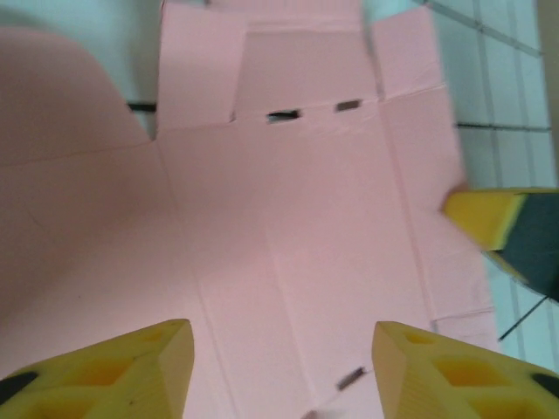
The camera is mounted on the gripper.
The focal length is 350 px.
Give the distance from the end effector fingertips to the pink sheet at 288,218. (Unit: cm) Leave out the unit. 8.7
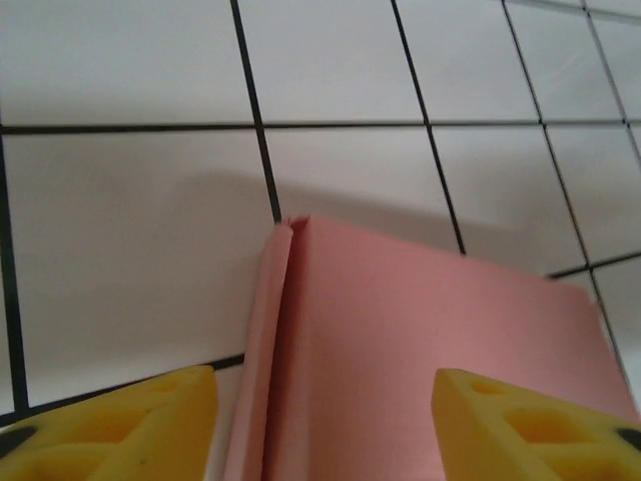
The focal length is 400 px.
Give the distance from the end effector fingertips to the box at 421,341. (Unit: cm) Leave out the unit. 5.7
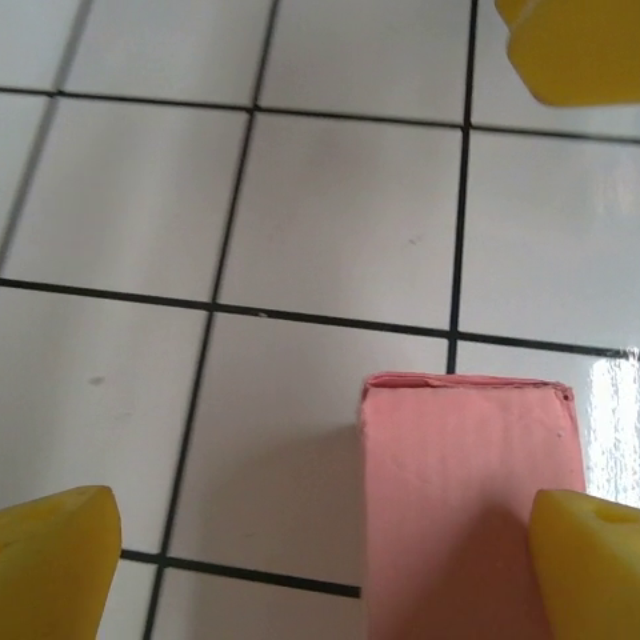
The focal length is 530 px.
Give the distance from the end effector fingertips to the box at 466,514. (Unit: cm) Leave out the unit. 2.6
